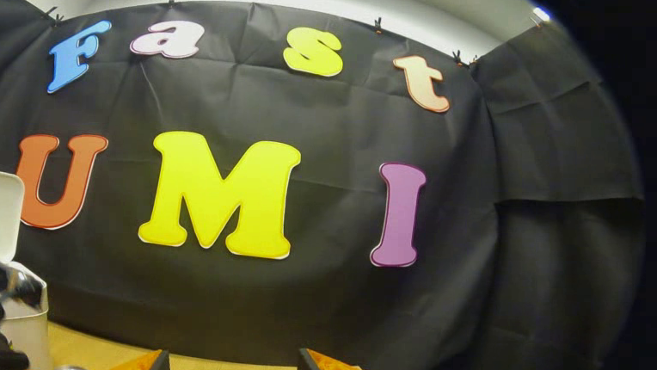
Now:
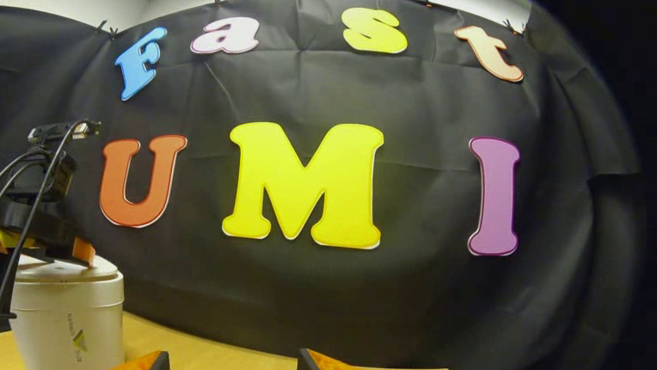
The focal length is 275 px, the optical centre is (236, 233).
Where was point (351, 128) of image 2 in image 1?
[271, 146]
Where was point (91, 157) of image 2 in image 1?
[6, 151]
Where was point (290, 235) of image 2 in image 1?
[205, 244]
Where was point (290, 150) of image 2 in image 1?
[211, 161]
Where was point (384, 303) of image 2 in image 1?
[293, 307]
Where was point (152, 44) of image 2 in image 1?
[93, 37]
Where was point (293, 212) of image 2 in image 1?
[209, 222]
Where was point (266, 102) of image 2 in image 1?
[193, 112]
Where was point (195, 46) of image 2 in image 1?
[135, 45]
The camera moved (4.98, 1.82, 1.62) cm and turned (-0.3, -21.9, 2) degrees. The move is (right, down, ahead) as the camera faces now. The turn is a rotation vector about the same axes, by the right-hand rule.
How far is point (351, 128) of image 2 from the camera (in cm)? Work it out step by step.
In image 1: (271, 146)
Lens distortion: too large to triangulate
Depth by eye ≈ 56.8 cm
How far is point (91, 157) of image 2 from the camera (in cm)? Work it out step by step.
In image 1: (6, 151)
Lens distortion: too large to triangulate
Depth by eye ≈ 92.3 cm
